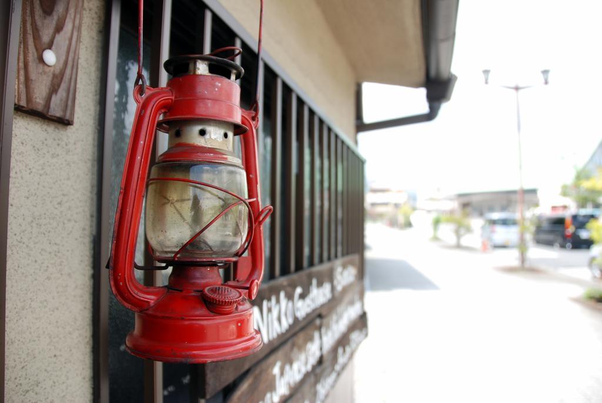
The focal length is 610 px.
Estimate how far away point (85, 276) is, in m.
0.59
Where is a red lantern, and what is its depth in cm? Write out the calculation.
Location: (191, 217)
Endpoints: (189, 361), (196, 55)
Apparent size = √((196 - 189)² + (361 - 55)²) = 306 px
Physical size ≈ 24.2 cm
Depth = focal length × physical size / apparent size = 610 × 24.2 / 306 = 48.2 cm
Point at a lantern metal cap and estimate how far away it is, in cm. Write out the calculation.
Location: (186, 60)
Endpoints: (163, 63), (242, 67)
Apparent size = √((242 - 163)² + (67 - 63)²) = 79 px
Physical size ≈ 6.5 cm
Depth = focal length × physical size / apparent size = 610 × 6.5 / 79 = 50.2 cm
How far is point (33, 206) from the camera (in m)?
0.54
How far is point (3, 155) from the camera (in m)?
0.48
